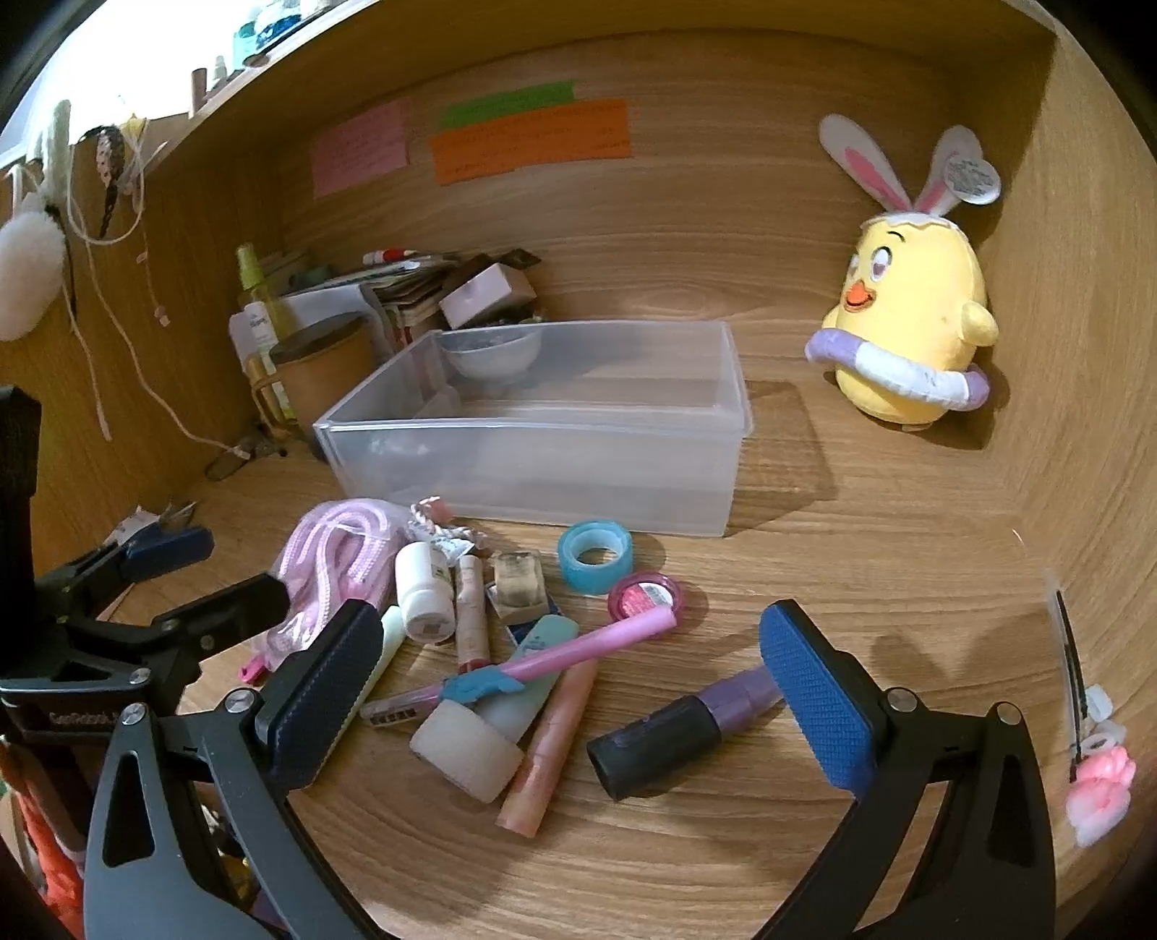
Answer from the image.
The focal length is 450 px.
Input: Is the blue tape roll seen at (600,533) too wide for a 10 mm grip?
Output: Yes
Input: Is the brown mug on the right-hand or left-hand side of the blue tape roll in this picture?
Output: Left
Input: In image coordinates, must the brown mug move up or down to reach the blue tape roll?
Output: Down
